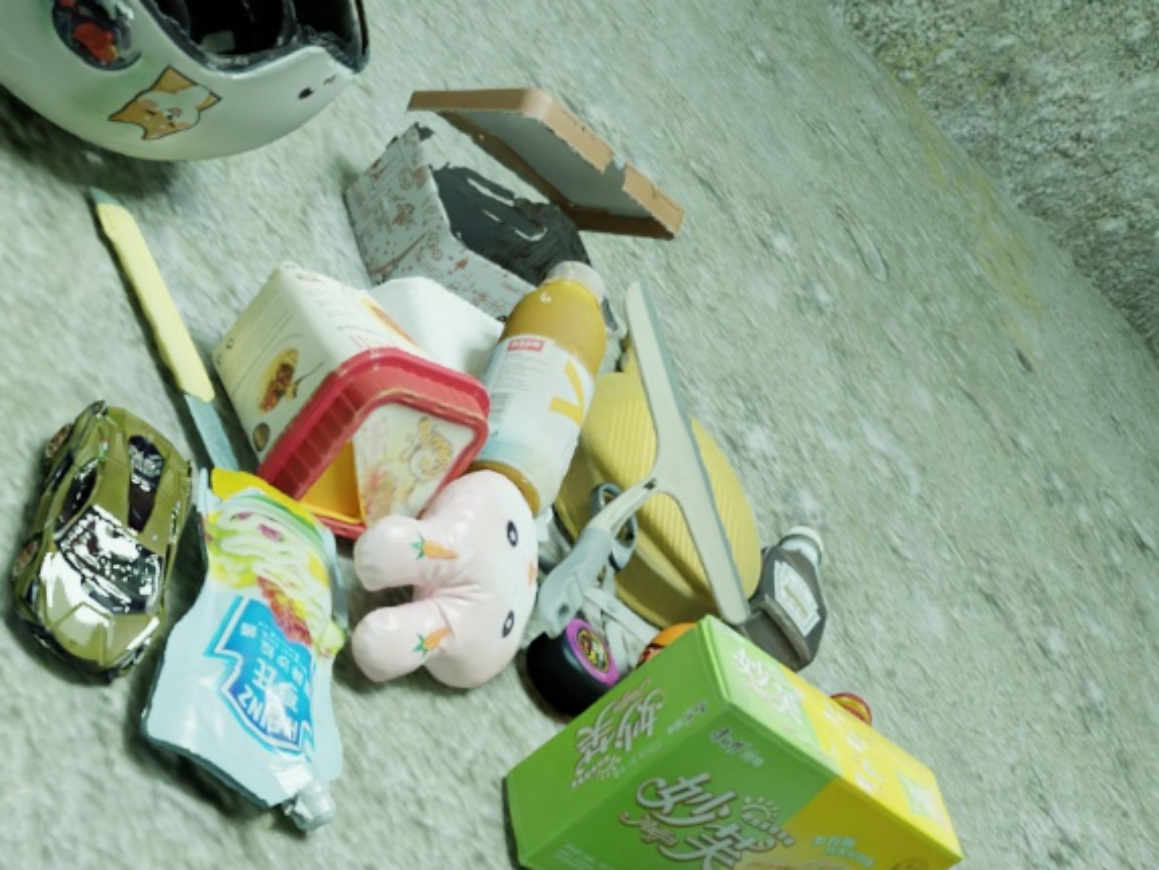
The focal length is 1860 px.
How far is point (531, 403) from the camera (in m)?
1.086
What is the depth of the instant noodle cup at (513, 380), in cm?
119.4
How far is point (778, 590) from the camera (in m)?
1.414
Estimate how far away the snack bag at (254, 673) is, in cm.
89.5
